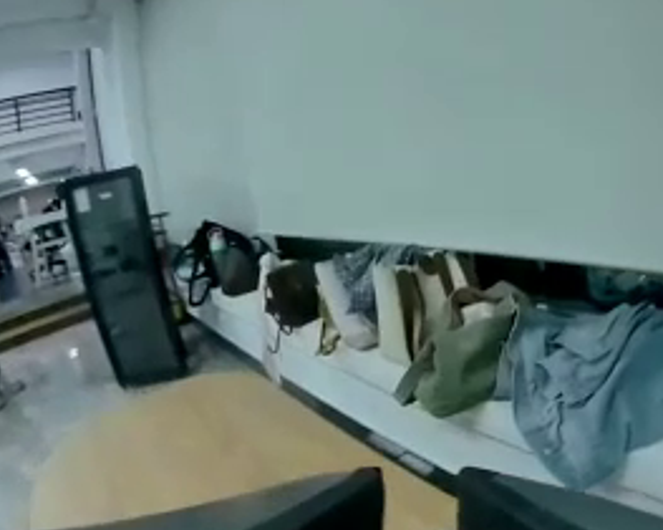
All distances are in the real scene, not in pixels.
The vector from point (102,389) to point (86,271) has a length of 67.0cm.
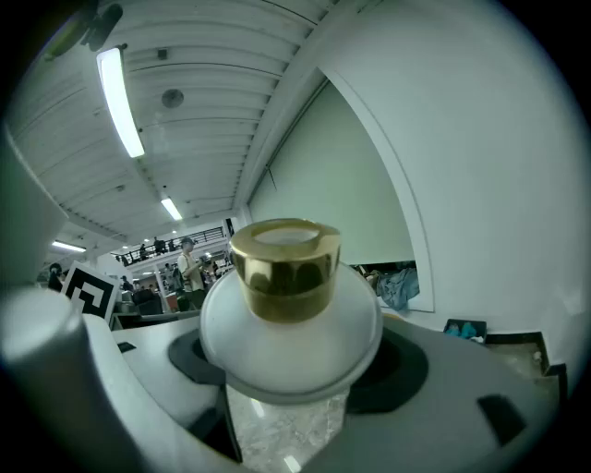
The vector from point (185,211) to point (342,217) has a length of 384.6cm.
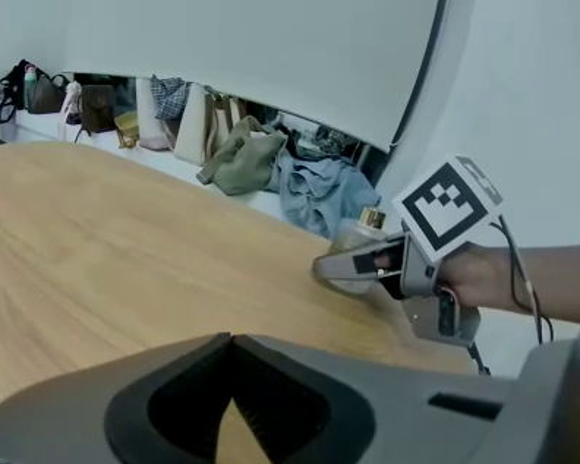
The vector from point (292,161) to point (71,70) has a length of 134.9cm.
